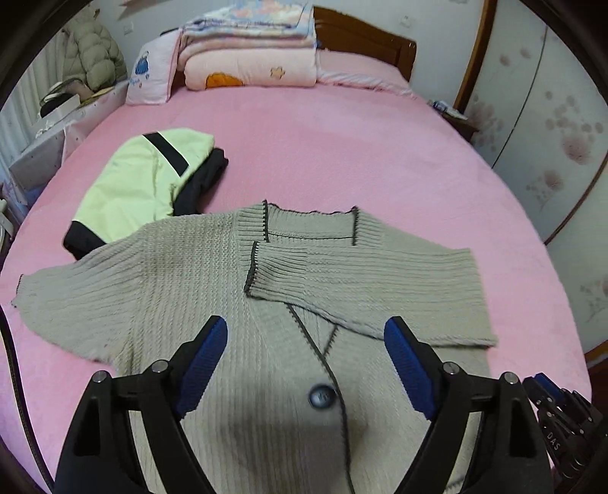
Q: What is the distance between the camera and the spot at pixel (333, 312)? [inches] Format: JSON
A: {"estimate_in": 10.9}
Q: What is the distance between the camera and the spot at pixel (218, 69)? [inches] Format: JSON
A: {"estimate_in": 28.8}
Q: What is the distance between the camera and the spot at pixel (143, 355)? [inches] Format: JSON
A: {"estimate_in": 8.3}
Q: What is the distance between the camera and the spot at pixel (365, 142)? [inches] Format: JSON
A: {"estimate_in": 23.0}
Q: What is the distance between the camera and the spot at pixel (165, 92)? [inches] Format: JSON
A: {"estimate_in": 28.0}
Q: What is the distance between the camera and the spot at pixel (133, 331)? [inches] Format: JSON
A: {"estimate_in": 8.8}
